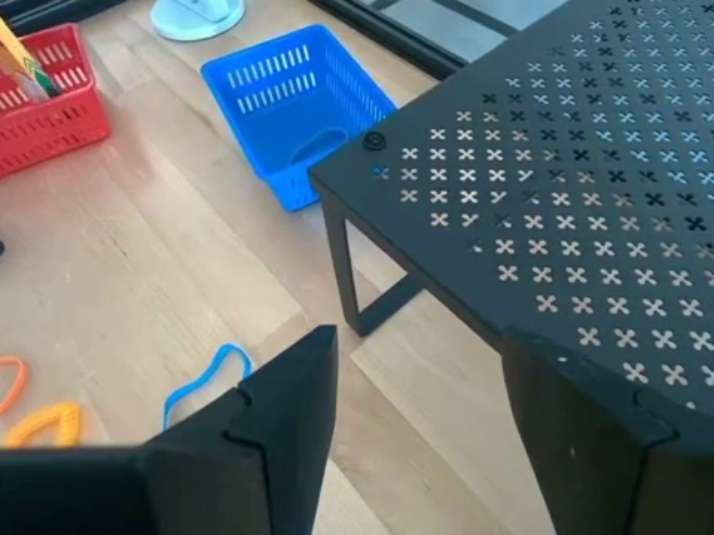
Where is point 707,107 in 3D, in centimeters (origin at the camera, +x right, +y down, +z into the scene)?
(14.9, -6.8, 19.5)

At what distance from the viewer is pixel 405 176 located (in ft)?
0.618

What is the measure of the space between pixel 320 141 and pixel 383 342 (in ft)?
0.640

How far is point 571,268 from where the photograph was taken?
15.9 centimetres

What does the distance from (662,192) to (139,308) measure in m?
0.326

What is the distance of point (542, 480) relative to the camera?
0.087 metres

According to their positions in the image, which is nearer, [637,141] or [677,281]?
[677,281]

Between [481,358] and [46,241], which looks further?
[46,241]

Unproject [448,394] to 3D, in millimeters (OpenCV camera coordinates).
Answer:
(56, 78, 293)

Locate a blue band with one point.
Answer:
(206, 378)

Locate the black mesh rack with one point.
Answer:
(622,208)

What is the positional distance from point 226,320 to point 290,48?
9.69 inches

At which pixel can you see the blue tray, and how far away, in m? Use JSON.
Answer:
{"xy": [298, 103], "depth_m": 0.450}

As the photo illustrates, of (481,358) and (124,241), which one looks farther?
(124,241)

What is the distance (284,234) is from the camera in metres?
0.373

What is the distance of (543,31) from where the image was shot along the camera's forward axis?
0.231 m

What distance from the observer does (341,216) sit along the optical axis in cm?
20.8

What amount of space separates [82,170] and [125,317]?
6.64 inches

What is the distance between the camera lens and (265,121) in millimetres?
441

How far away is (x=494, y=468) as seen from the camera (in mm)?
268
